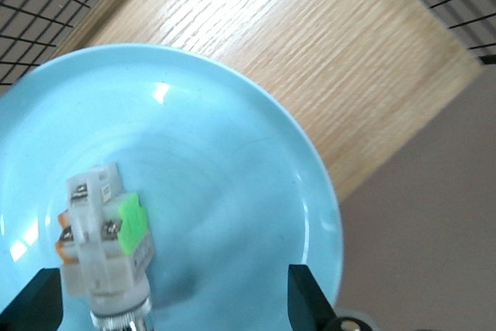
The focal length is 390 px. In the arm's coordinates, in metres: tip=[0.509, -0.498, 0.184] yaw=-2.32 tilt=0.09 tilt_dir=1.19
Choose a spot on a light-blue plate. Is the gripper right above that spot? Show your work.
Light-blue plate: pixel (218, 156)
Where the gripper would land: (184, 252)
Offset right in the picture ≈ 0.017 m
Offset up in the picture ≈ 0.047 m
Picture right, in the arm's axes = (cos(yaw), sin(yaw)) = (cos(-2.32), sin(-2.32)) = (-0.681, -0.732)
Picture up, in the arm's axes = (-sin(yaw), cos(yaw)) = (0.732, -0.681)
Move = offset right · picture right + offset up · picture up = 0.017 · (-0.681, -0.732) + 0.047 · (0.732, -0.681) = (0.023, -0.044) m
New position = tip + move = (0.509, -0.498) + (0.023, -0.044) = (0.532, -0.542) m
Distance to move = √(0.023² + (-0.044)²) = 0.050 m
Lined up (within 0.02 m)? 0.050 ≥ 0.02, so no
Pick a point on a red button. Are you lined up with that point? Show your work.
Red button: pixel (110, 260)
Where the gripper would land: (184, 252)
Offset right in the picture ≈ -0.029 m
Offset up in the picture ≈ 0.006 m (measured parallel to the ground, though from here the point appears below the landing spot)
Picture right, in the arm's axes = (cos(yaw), sin(yaw)) = (cos(-2.32), sin(-2.32)) = (-0.681, -0.732)
Picture up, in the arm's axes = (-sin(yaw), cos(yaw)) = (0.732, -0.681)
Move = offset right · picture right + offset up · picture up = -0.029 · (-0.681, -0.732) + 0.006 · (0.732, -0.681) = (0.024, 0.017) m
New position = tip + move = (0.509, -0.498) + (0.024, 0.017) = (0.533, -0.481) m
Distance to move = √(0.024² + 0.017²) = 0.029 m
Lined up (within 0.02 m)? 0.029 ≥ 0.02, so no
